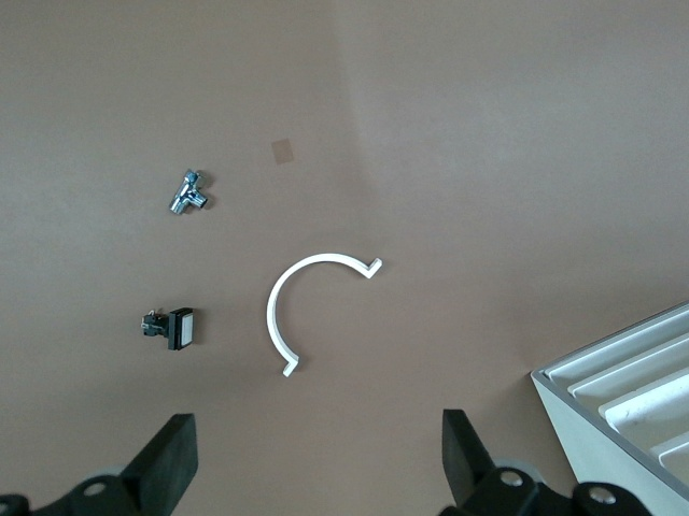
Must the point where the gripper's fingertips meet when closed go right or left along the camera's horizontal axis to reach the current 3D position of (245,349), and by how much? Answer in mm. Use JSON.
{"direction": "left", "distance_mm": 129}

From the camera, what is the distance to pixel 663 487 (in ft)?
1.115

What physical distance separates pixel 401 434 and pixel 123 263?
0.449 metres

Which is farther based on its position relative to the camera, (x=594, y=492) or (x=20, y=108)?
(x=20, y=108)

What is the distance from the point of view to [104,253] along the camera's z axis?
550mm

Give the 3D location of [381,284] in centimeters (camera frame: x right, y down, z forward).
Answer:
(4.6, 2.9, 56.8)

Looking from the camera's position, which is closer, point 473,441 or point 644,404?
point 473,441

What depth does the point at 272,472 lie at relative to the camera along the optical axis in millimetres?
590

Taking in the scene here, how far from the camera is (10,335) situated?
55.8 cm

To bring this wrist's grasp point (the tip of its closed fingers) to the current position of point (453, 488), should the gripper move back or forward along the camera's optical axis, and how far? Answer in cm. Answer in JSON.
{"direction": "back", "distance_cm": 3.1}

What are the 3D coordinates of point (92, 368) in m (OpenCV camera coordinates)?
(-0.350, 0.145, 0.567)

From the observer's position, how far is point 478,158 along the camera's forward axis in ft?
1.817

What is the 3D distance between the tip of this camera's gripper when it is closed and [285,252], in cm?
40.8

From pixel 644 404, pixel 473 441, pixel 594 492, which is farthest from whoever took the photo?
pixel 644 404

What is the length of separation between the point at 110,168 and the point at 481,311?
1.742 feet

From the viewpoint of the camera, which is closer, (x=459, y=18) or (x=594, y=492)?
(x=594, y=492)

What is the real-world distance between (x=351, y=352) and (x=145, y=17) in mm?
507

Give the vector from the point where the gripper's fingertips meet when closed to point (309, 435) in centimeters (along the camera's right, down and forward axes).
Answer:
(-4.4, 18.3, 42.3)

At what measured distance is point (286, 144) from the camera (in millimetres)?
544

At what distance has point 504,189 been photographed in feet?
1.836

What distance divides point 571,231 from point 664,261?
143mm

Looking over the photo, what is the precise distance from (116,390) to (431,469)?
45.6 cm

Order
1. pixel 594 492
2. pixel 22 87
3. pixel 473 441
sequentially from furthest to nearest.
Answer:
pixel 22 87 → pixel 473 441 → pixel 594 492

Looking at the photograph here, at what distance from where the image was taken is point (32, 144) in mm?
532

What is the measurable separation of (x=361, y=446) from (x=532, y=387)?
0.846 ft

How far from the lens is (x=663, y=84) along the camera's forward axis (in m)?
0.551

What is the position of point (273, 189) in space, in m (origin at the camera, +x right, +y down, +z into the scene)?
(-0.097, -0.096, 0.549)
